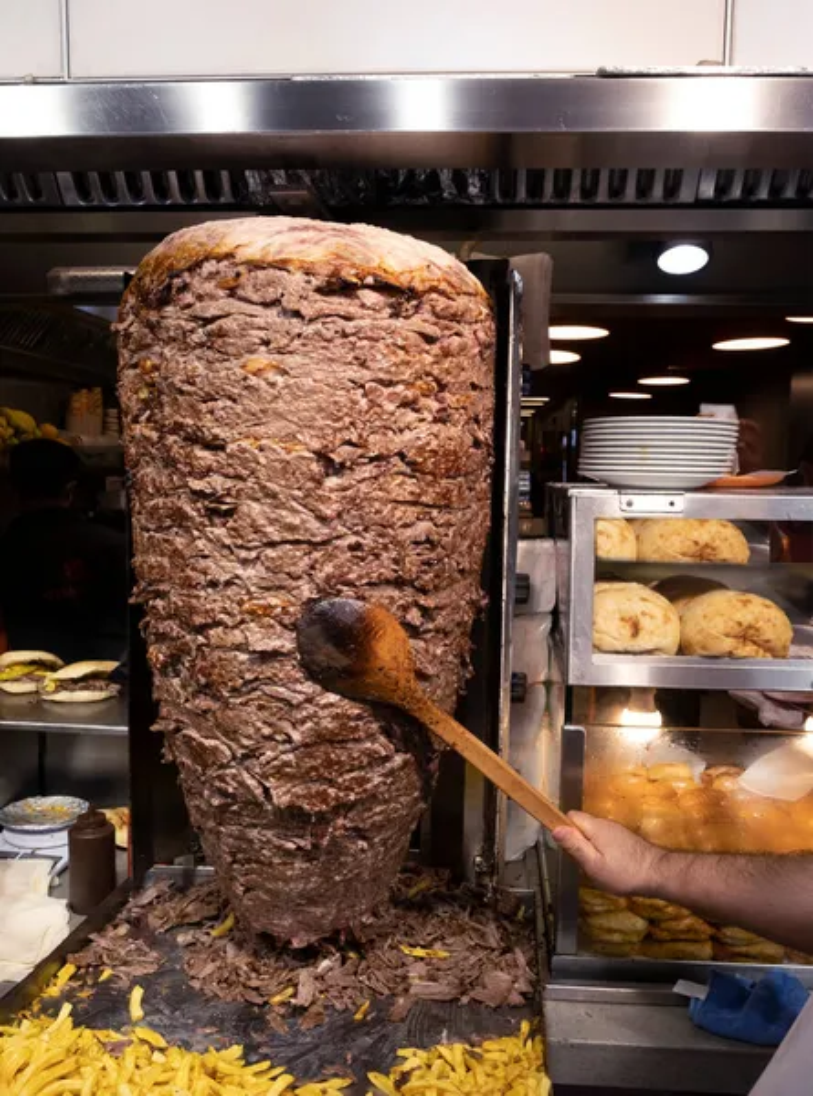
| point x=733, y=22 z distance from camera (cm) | 183 |
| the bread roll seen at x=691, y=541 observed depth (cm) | 200 |
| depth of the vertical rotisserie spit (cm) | 159 |
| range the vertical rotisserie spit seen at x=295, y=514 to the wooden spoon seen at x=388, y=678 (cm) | 22 |
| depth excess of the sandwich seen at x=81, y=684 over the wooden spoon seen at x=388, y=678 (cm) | 95 |
